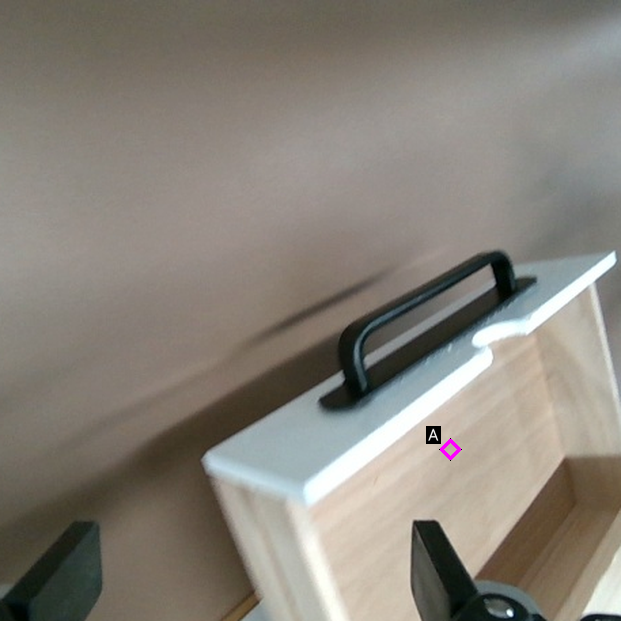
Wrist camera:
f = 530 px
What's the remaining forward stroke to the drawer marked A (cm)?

20.9

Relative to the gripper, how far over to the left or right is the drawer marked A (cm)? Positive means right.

+12.4

